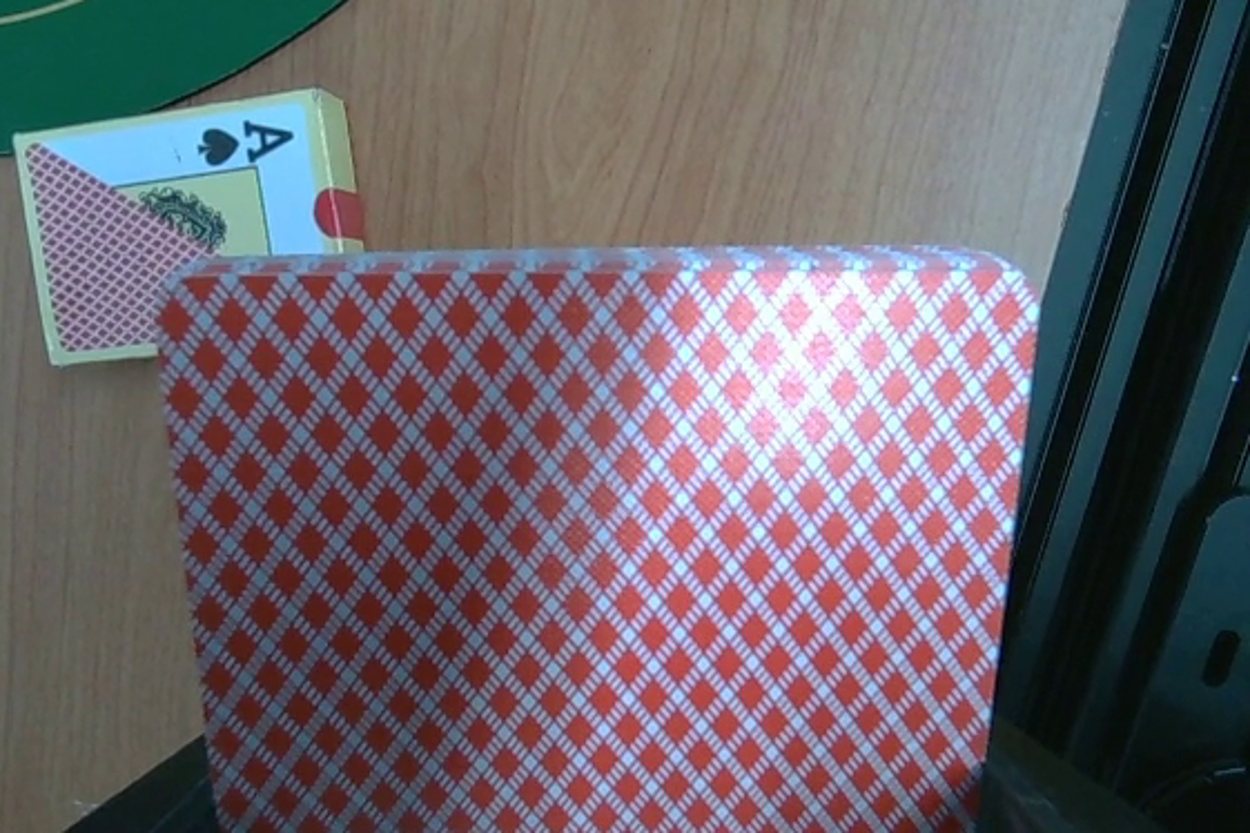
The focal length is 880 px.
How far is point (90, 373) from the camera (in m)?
0.27
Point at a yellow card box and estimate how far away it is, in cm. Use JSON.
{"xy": [139, 199], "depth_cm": 23.5}
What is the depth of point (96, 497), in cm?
27.4
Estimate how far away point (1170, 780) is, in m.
0.23
